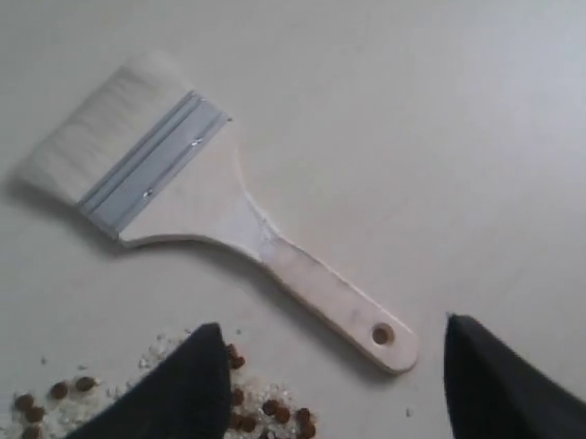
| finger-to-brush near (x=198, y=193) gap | 191 millimeters |
